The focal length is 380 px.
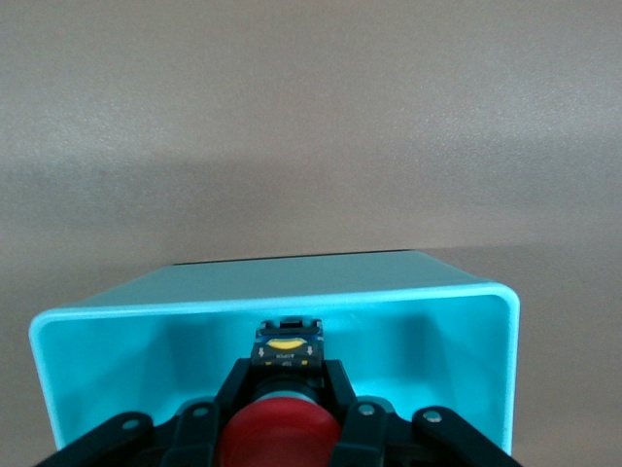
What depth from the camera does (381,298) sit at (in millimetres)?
106

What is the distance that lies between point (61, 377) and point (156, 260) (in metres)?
0.070

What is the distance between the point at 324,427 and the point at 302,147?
11.3 cm

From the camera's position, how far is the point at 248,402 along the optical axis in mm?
127

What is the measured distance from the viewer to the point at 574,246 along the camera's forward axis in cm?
17.8

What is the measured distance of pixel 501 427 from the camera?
118 millimetres

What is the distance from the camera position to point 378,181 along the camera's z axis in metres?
0.171

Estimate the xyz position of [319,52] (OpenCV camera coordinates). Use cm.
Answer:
(0.2, -7.9, 15.9)

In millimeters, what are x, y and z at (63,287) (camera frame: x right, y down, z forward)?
(-120, 24, 180)

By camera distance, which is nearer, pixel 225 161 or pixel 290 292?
pixel 290 292

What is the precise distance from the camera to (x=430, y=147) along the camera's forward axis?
16.8 centimetres

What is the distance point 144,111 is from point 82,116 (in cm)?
2.8

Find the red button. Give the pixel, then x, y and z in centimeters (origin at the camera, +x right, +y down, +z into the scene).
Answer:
[278, 433], at (-0.9, 5.1, 9.8)

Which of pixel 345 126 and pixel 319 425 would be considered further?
pixel 345 126

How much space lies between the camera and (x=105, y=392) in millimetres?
135

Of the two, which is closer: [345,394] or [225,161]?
[345,394]

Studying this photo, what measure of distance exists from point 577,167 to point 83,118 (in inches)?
8.77

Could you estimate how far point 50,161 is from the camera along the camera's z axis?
0.168 m
